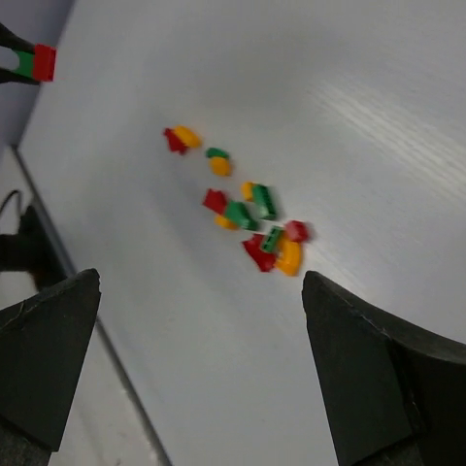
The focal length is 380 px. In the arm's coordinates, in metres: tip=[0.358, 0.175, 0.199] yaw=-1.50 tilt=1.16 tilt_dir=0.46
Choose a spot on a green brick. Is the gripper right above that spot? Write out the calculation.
Green brick: at (269, 243)
Where the gripper would land: (372, 281)
Offset right in the picture ≈ -0.079 m
Offset up in the picture ≈ 0.034 m
Picture right, in the arm's axes = (cos(yaw), sin(yaw)) = (cos(-1.50), sin(-1.50)) = (0.071, -0.997)
Picture up, in the arm's axes = (-sin(yaw), cos(yaw)) = (0.997, 0.071)
Move = offset right × picture right + offset up × picture up = -0.079 × (0.071, -0.997) + 0.034 × (0.997, 0.071) = (0.028, 0.081) m
New position = tip + move = (0.358, 0.175) + (0.028, 0.081) = (0.386, 0.256) m
Length of the move = √(0.028² + 0.081²) = 0.086 m
Lined up (within 0.02 m)? 0.086 ≥ 0.02, so no
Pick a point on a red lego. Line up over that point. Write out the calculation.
Red lego: at (177, 146)
Where the gripper would land: (372, 281)
Offset right in the picture ≈ -0.206 m
Offset up in the picture ≈ 0.155 m
Picture right, in the arm's axes = (cos(yaw), sin(yaw)) = (cos(-1.50), sin(-1.50)) = (0.071, -0.997)
Picture up, in the arm's axes = (-sin(yaw), cos(yaw)) = (0.997, 0.071)
Move = offset right × picture right + offset up × picture up = -0.206 × (0.071, -0.997) + 0.155 × (0.997, 0.071) = (0.140, 0.216) m
New position = tip + move = (0.358, 0.175) + (0.140, 0.216) = (0.498, 0.391) m
Length of the move = √(0.140² + 0.216²) = 0.257 m
Lined up before moving (within 0.02 m)? 0.257 ≥ 0.02, so no
